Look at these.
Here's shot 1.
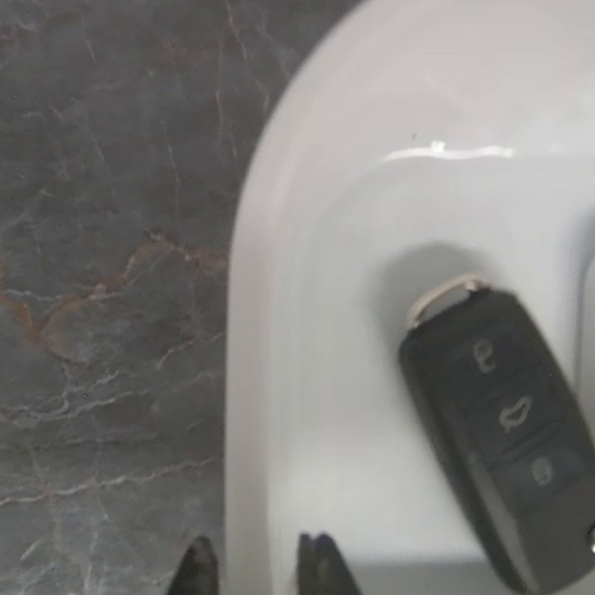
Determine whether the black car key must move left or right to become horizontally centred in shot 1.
Left.
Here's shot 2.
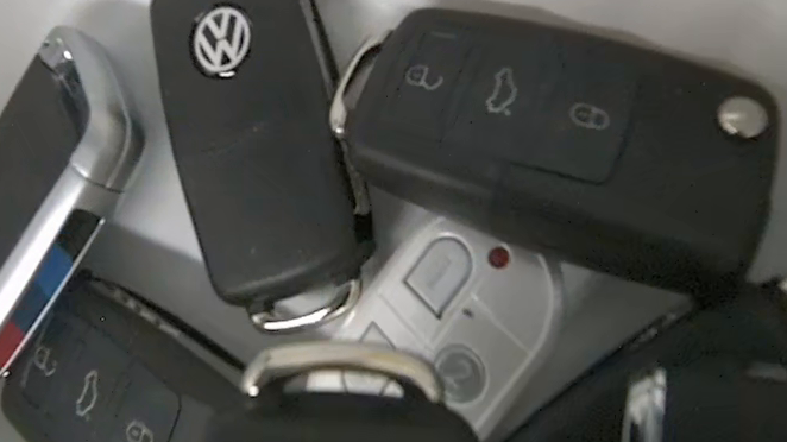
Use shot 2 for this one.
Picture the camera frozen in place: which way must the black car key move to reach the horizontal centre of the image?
Left.
